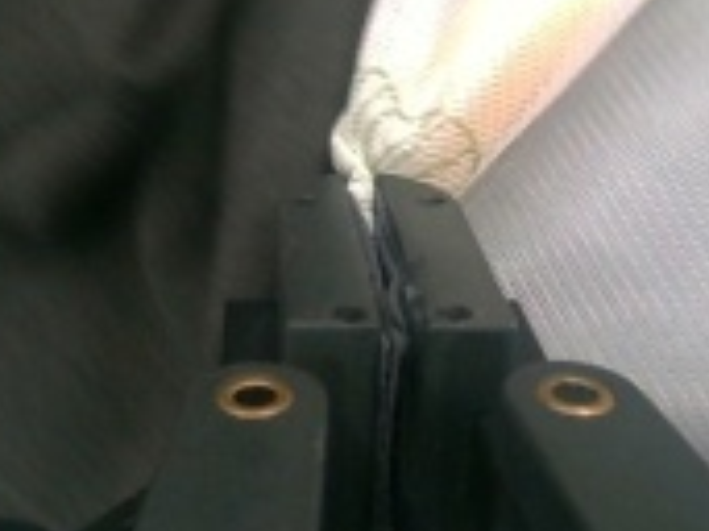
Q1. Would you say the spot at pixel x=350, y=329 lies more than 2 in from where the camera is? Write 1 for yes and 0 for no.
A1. 1

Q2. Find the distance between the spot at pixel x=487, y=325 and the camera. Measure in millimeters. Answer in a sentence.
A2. The spot at pixel x=487, y=325 sits 81 mm from the camera.

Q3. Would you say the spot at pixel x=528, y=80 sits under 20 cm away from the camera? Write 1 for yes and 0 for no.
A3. 1

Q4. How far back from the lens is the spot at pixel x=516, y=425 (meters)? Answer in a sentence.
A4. The distance from the camera to the spot at pixel x=516, y=425 is 0.070 m.

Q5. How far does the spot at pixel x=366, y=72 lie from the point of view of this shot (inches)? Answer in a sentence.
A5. The spot at pixel x=366, y=72 lies at roughly 5.3 in from the camera.

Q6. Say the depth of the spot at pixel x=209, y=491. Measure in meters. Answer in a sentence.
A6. The spot at pixel x=209, y=491 has a depth from the camera of 0.062 m.

